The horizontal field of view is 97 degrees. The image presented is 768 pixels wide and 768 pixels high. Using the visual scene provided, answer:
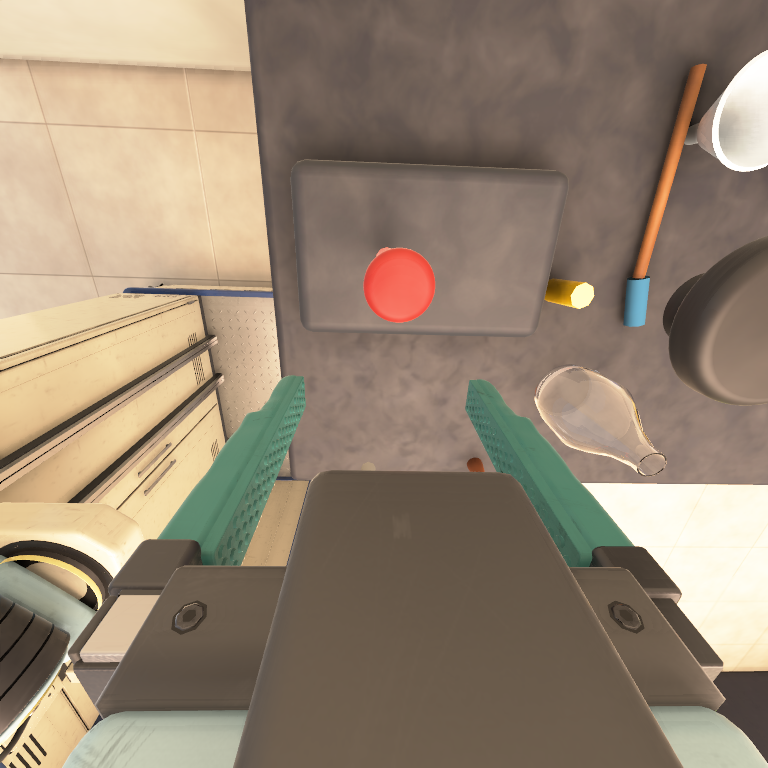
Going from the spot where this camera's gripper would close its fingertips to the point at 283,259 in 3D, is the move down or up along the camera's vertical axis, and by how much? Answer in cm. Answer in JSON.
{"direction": "up", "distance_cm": 14.2}

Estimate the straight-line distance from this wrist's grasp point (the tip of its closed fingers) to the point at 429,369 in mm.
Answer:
266

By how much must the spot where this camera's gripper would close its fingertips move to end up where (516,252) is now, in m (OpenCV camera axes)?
(0.127, -0.132, 0.158)

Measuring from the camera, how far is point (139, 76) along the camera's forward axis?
39.10 inches

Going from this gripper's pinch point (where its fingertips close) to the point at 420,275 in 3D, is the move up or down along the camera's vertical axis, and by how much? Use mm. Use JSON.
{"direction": "up", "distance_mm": 48}

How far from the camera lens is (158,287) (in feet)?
3.729

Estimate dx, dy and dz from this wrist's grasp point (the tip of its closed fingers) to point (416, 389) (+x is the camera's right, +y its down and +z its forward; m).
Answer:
(0.041, 0.003, 0.270)

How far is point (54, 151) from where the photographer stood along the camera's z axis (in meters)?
1.062

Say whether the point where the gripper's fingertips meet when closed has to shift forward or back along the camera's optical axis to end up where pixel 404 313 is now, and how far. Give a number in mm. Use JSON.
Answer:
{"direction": "back", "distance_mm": 28}

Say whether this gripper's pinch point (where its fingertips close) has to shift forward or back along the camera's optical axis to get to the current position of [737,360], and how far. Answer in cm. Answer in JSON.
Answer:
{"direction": "back", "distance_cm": 7.7}

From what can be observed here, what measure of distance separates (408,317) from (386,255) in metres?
0.026

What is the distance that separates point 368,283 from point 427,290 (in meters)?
0.024

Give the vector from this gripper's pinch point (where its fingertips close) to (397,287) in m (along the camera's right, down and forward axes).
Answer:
(0.004, -0.044, -0.032)

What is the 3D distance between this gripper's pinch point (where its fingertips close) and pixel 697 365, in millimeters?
114

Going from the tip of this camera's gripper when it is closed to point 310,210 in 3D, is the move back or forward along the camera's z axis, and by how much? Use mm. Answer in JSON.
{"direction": "forward", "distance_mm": 139}

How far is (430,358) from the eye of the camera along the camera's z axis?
16.61 inches

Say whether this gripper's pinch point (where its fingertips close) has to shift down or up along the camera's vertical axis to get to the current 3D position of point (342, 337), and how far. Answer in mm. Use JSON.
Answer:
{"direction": "up", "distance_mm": 61}

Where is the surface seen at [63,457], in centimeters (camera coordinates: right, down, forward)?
(-57.7, 13.2, 60.6)

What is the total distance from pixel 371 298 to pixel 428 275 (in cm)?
2.5

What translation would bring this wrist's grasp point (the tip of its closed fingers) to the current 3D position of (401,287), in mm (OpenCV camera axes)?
(6, -44, -32)
